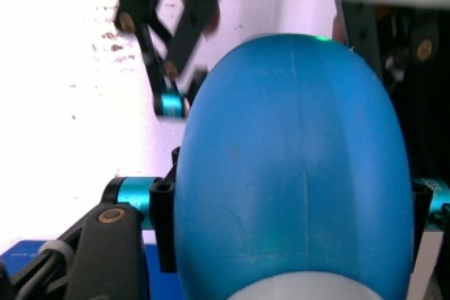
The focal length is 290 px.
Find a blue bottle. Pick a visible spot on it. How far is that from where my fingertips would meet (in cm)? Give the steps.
Where the fingertips would meet: at (276, 176), depth ≈ 11.4 cm
Blue bottle: at (296, 170), depth ≈ 6.4 cm
Ahead = object depth - fingertip depth = 6.4 - 11.4 = -5.0 cm
Right of the fingertips ≈ 0.0 cm
Down from the fingertips ≈ -0.4 cm
Distance = sqrt(ahead^2 + right^2 + down^2) = sqrt((-5.0)^2 + 0.0^2 + (-0.4)^2) = 5.0 cm
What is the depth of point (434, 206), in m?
0.086
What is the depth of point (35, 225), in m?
0.331
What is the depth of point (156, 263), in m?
0.309
